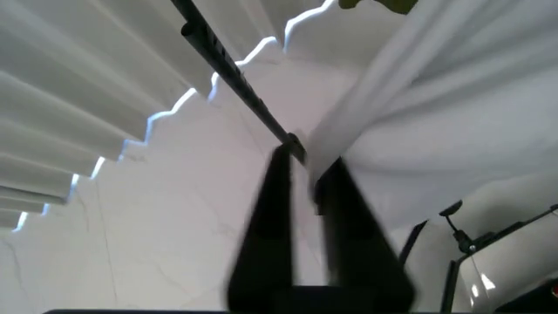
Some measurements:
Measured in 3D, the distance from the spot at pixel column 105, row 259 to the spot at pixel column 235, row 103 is 0.9m.
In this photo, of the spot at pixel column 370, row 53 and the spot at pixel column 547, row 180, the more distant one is the spot at pixel column 370, row 53.
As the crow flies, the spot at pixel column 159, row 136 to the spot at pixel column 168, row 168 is 0.2m.
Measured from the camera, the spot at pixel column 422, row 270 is 0.8m away.
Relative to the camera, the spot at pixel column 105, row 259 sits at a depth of 1.2m.
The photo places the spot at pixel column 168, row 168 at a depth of 1.3m.
